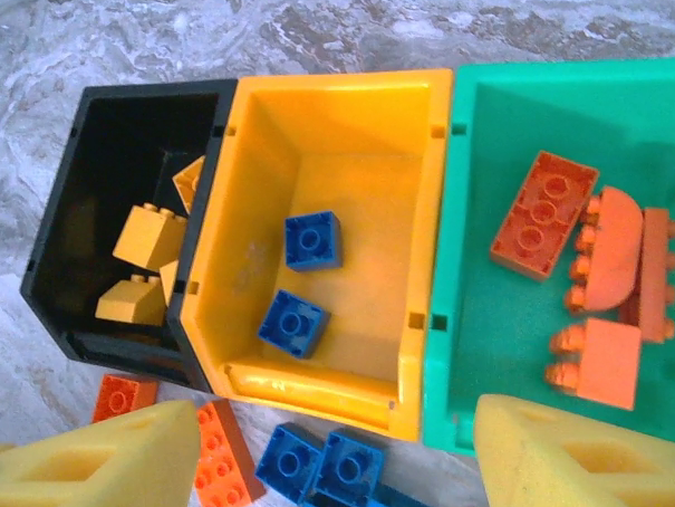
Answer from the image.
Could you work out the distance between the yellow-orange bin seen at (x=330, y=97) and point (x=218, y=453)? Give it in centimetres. 21.7
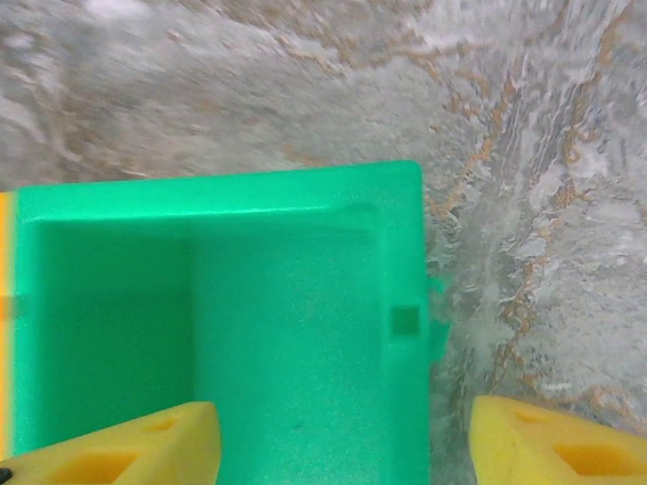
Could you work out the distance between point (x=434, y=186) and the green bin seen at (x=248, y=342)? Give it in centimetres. 10.0
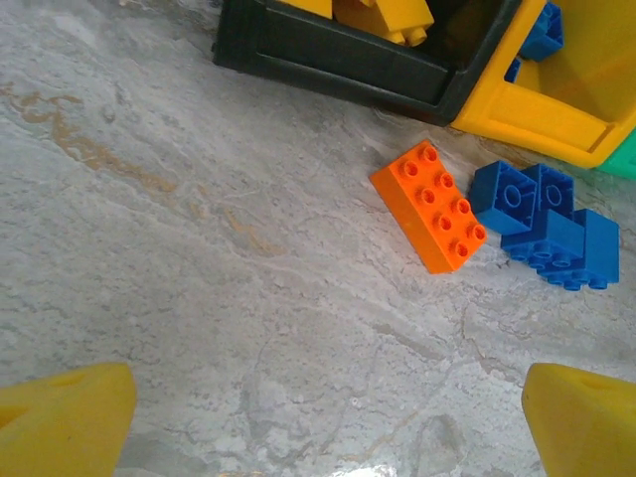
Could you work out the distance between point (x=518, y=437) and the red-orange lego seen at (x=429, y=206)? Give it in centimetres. 14.5
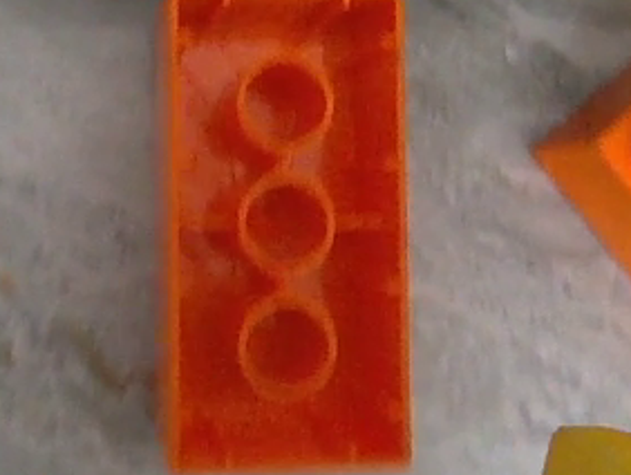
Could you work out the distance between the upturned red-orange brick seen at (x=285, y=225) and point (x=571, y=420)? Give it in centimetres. 6.2
